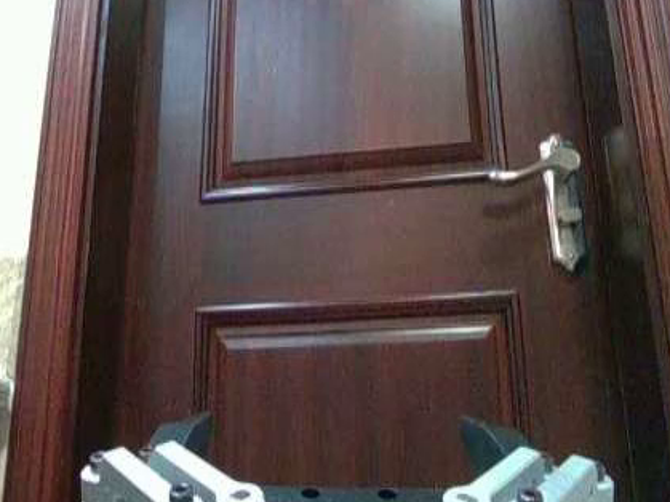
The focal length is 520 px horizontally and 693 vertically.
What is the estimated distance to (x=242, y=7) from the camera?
0.840 metres

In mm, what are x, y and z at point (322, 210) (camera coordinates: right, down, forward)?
(-19, -44, 752)

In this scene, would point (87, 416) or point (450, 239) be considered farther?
point (450, 239)

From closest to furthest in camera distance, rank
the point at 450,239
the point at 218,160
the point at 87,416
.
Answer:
the point at 87,416, the point at 450,239, the point at 218,160

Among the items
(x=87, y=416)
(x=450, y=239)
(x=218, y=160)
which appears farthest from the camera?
(x=218, y=160)

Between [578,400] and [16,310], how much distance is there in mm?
716

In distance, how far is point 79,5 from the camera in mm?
731

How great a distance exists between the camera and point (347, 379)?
70.2 centimetres

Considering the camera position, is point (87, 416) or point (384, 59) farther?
point (384, 59)

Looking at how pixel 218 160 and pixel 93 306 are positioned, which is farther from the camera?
pixel 218 160

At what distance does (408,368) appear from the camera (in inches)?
27.42

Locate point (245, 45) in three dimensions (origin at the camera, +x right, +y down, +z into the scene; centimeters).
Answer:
(-14.3, -24.4, 82.4)

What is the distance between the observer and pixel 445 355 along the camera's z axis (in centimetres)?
69.6

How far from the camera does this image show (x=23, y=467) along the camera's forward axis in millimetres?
595

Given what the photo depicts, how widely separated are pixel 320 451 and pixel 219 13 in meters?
0.539

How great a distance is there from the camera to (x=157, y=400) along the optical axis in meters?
0.715

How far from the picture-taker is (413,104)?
0.773m

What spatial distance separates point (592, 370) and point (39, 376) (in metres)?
0.688

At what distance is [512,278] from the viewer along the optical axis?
707 mm

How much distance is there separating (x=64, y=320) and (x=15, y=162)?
0.655 ft

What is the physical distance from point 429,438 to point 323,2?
519 millimetres

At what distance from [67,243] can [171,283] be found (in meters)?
0.149

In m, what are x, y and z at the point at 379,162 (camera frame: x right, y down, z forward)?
(0.064, -0.096, 0.760)
